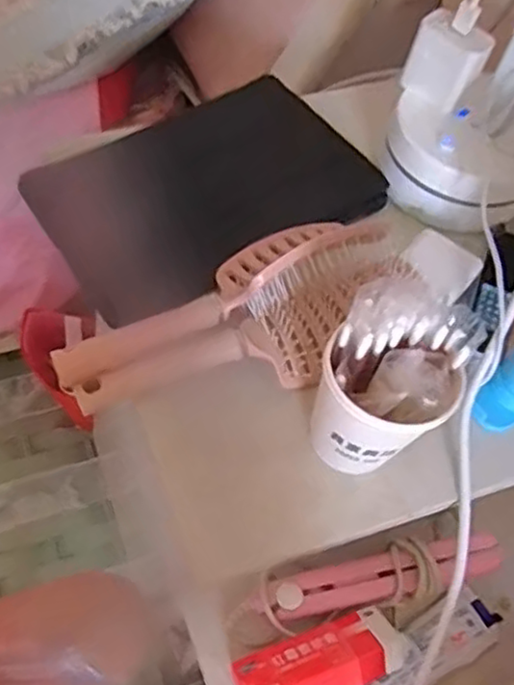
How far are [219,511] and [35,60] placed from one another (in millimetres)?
706

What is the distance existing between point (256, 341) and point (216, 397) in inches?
1.75

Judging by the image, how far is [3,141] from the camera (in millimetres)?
896

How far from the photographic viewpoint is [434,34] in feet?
1.687

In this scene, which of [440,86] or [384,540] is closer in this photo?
[384,540]

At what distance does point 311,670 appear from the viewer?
41.2cm

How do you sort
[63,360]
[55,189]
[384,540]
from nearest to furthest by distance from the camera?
[63,360], [384,540], [55,189]

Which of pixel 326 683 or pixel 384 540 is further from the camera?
pixel 384 540

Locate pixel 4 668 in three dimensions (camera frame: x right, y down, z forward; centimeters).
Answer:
(-17.1, 22.1, 42.6)

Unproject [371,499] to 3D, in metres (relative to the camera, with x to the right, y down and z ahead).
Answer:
(0.068, 0.096, 0.413)

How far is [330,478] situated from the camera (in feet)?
1.373

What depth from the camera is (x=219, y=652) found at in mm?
435

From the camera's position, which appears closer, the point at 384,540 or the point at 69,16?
the point at 384,540

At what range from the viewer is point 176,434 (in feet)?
1.370

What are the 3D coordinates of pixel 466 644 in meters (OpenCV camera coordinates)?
(0.141, 0.207, 0.468)

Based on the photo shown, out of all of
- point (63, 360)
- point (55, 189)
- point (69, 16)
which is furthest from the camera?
point (69, 16)

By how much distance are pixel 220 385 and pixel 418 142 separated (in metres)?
0.249

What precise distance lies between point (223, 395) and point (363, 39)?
51.0 cm

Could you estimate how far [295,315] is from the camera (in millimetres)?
443

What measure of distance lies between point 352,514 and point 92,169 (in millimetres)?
326

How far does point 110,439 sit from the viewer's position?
3.745ft

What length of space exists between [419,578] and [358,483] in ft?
0.295

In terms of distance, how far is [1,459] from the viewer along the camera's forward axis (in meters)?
1.127
